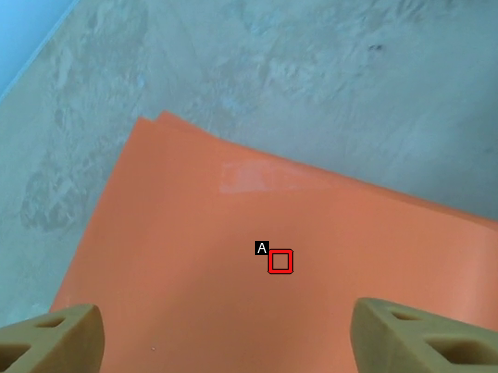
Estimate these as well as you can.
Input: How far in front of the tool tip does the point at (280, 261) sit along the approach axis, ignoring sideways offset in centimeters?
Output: 7.4 centimetres ahead.
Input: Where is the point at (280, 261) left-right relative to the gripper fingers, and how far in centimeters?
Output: From here, 2.8 centimetres to the right.
